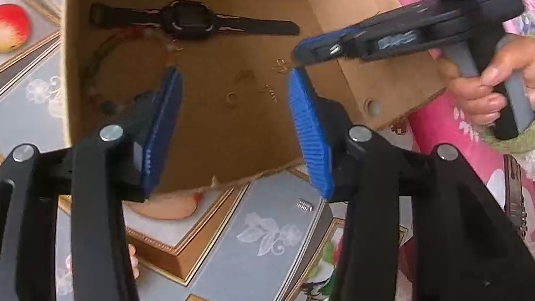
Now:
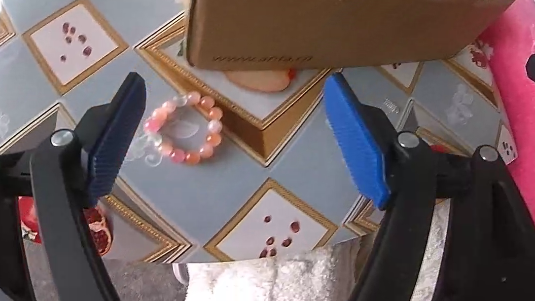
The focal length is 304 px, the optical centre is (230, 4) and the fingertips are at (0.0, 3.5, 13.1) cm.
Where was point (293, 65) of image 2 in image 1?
[198, 193]
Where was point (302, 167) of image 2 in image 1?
[220, 279]
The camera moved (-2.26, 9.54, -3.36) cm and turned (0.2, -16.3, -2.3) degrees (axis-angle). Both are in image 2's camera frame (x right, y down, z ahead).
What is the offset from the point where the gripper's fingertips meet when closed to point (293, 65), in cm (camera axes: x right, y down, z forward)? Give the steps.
Same point in image 1: (198, 193)
Lens distortion: too large to triangulate
Depth ≈ 22.9 cm
Right of the camera ≈ 4.9 cm
Down from the camera ≈ 4.7 cm
Offset = (right, down, depth) − fingertips = (4.9, 4.7, 22.9) − (0.0, 3.5, 13.1) = (4.9, 1.2, 9.8) cm
Between the fingers? no
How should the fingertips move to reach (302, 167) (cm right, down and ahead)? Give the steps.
Same point in image 1: (220, 279)
Lens distortion: too large to triangulate
Depth ≈ 18.9 cm
Right of the camera ≈ 5.1 cm
Down from the camera ≈ 11.6 cm
Offset = (right, down, depth) − fingertips = (5.1, 11.6, 18.9) − (0.0, 3.5, 13.1) = (5.1, 8.1, 5.8) cm
Between the fingers? no
